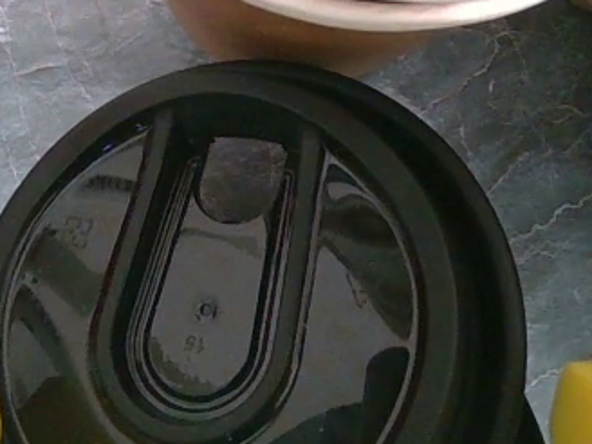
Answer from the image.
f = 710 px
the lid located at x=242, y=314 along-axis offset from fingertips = 1.8 cm
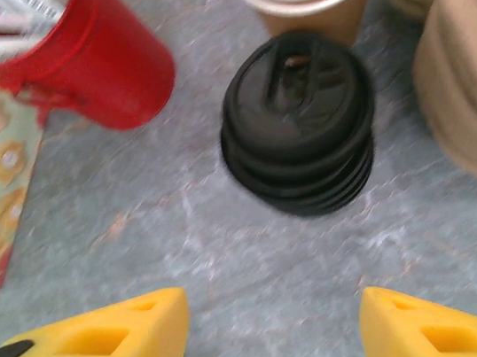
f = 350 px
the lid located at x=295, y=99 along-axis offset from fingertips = 12.4 cm
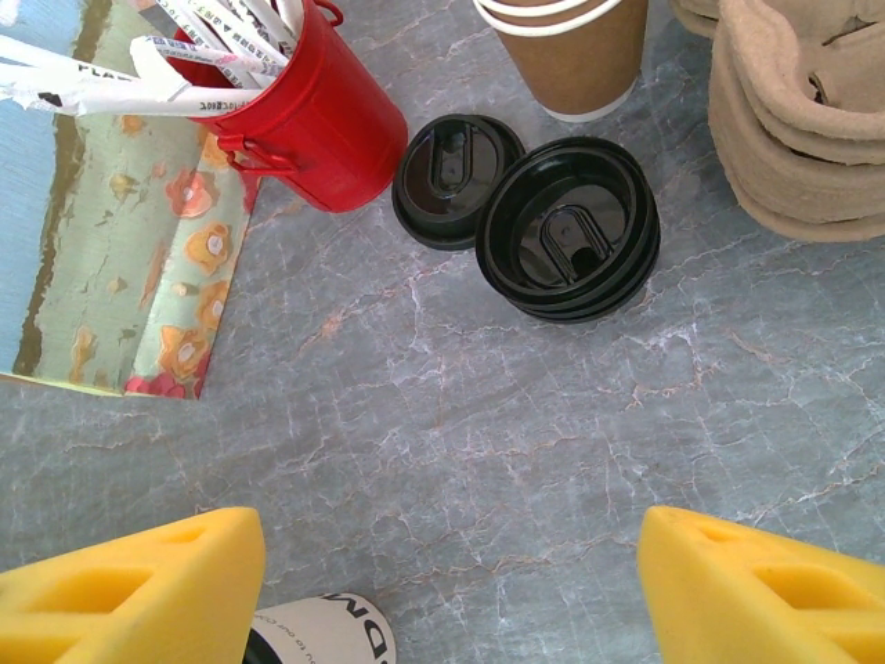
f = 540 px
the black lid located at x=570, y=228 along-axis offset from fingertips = 20.2 cm
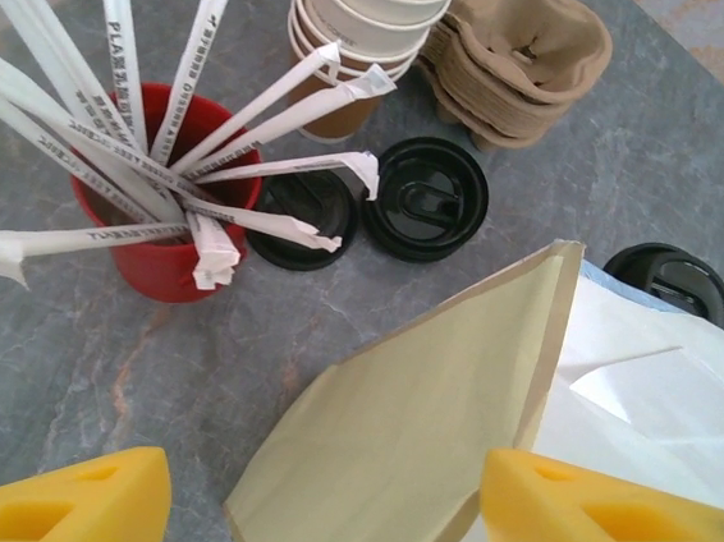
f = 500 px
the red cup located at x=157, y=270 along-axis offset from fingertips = 18.5 cm
